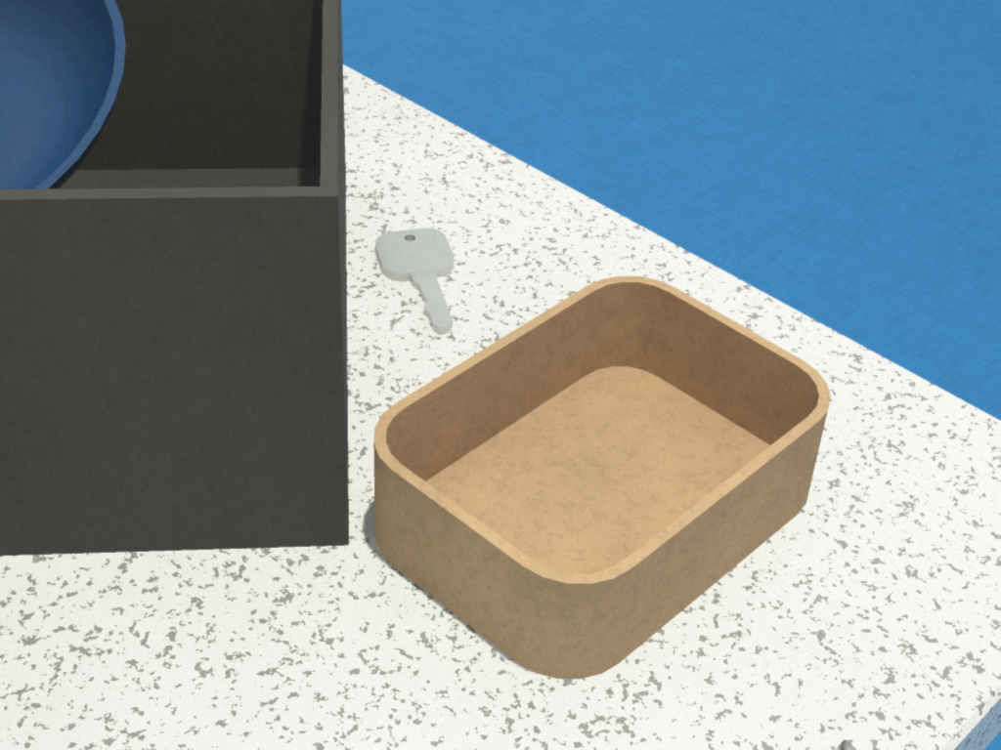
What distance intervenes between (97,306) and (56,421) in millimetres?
41

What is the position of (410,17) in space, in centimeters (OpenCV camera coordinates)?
(-13.8, -54.9, 240.0)

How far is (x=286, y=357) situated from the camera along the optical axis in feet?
1.327

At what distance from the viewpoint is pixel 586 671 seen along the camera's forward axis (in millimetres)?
415

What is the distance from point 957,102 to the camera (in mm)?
2267

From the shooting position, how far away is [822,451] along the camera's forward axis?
49.0cm

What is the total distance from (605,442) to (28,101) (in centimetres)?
20.6

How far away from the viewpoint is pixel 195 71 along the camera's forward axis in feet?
1.859

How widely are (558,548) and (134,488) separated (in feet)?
0.394

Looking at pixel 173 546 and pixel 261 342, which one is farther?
pixel 173 546

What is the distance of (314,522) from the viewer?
0.444m

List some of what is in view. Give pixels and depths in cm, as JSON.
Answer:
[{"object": "tray", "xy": [595, 471], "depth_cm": 47.4}]

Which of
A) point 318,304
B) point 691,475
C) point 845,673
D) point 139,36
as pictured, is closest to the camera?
point 318,304

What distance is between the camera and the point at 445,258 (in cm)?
55.4

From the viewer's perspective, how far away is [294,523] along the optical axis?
17.46 inches

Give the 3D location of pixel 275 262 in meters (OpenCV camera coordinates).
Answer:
(-0.055, -0.028, 0.385)

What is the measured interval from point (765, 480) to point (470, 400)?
90 mm

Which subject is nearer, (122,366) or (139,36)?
(122,366)
